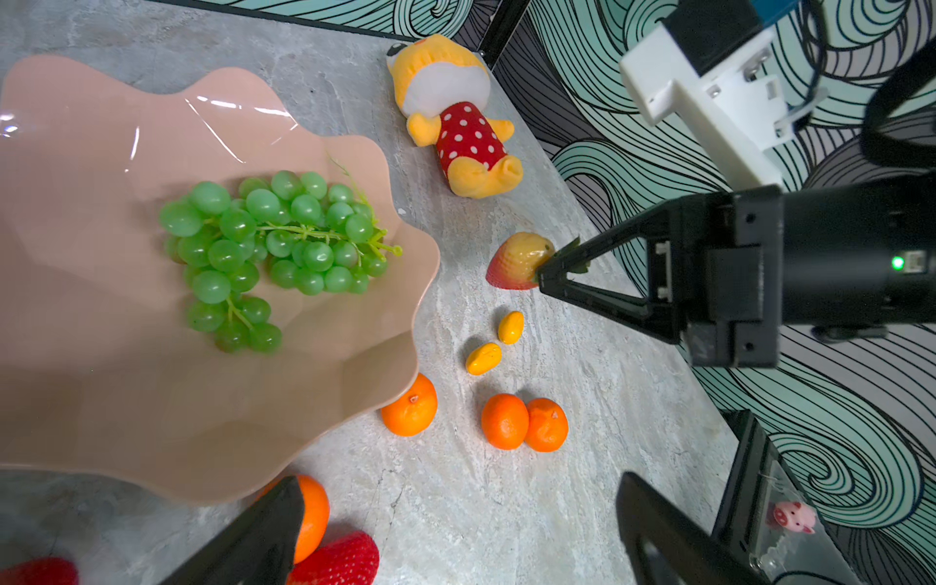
> Would the fingertips undershoot the yellow plush toy at (440,76) if the gripper advanced 820 mm? Return JSON.
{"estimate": false}
> relative to the strawberry at (346,561), is the tangerine at (505,417) left or right in the picture? Return JSON.
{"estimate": "right"}
> Gripper needs to line up with the fruit bowl at (125,400). Right or left? Return JSON.
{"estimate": "left"}
> As pictured, are the gripper fingers to the left or the right of the yellow plush toy at (440,76)? Return JSON.
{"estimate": "right"}
> Ignoring horizontal offset, is the yellow plush toy at (440,76) down or up from the tangerine at (505,417) in the frame? Return JSON.
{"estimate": "up"}
